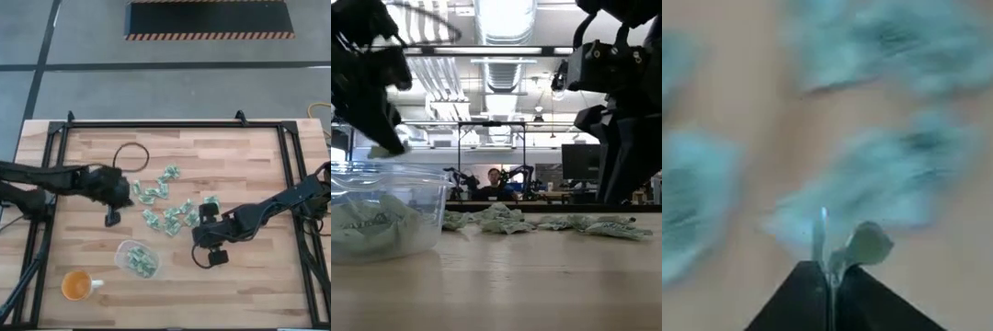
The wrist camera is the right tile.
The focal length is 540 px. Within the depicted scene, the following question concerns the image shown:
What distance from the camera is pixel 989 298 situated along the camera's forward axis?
208mm

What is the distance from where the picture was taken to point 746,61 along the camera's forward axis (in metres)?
0.23

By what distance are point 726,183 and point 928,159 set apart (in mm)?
80

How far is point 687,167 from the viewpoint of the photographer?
19.9 centimetres

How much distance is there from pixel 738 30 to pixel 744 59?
0.01m

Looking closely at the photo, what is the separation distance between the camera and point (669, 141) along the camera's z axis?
0.21m

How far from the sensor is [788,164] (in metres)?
0.21

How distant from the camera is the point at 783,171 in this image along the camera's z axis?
21.2 cm

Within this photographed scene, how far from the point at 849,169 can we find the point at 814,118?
2.9 centimetres

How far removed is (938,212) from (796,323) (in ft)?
0.49

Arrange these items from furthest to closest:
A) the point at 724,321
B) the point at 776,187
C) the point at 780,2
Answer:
the point at 780,2 → the point at 776,187 → the point at 724,321

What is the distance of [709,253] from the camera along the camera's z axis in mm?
194

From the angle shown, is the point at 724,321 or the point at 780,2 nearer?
the point at 724,321

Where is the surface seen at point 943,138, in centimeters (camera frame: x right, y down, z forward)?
(4.6, -1.1, 22.4)

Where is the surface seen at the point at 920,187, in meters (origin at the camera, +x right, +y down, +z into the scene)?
(0.035, 0.009, 0.213)

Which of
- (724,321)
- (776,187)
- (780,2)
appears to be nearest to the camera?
(724,321)

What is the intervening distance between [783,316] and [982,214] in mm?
157

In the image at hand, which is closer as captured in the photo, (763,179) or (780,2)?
(763,179)

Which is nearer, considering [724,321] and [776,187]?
[724,321]

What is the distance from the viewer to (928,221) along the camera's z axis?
8.46 inches

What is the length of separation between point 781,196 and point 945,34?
0.10 metres

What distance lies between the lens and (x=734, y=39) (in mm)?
231

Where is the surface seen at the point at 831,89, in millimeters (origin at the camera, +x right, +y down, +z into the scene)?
(1, -32, 230)
